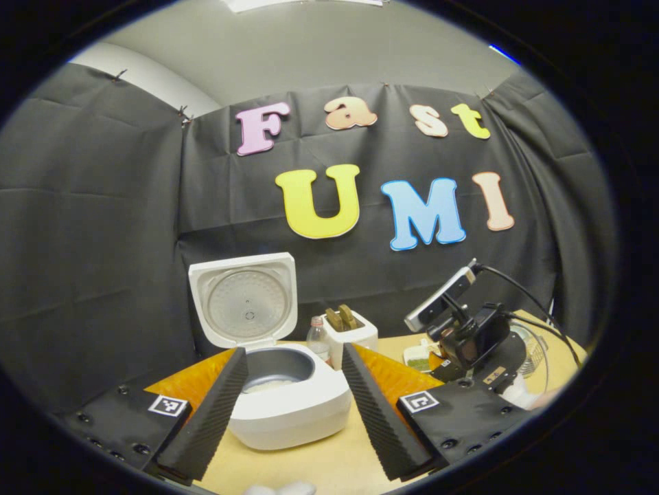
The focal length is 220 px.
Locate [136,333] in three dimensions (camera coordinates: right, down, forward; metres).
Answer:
(-0.733, 0.392, 0.540)

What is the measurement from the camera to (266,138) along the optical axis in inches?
36.25

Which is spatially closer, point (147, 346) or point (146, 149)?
point (147, 346)

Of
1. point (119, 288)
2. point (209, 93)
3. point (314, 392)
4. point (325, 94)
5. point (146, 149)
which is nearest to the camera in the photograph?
point (314, 392)

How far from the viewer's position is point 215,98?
1.969m

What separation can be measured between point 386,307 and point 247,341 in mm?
607

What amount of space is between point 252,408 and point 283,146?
1.082 metres

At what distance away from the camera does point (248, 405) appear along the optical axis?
260 millimetres

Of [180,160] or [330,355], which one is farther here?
[180,160]

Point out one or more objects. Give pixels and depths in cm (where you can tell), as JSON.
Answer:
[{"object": "cooker", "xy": [287, 399], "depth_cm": 29.1}, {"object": "toaster", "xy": [349, 333], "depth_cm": 57.9}, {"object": "worktop", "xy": [331, 460]}]

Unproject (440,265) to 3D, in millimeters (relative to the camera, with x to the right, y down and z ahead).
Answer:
(491, 83, 874)

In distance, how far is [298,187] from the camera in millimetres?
901

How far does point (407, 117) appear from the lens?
2.870 ft

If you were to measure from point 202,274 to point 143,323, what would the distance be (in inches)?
21.95

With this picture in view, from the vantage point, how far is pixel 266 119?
3.050 ft

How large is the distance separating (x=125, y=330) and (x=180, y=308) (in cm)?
33.3

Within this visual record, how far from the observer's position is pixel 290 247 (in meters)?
0.912

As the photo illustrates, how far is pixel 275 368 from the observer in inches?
20.99
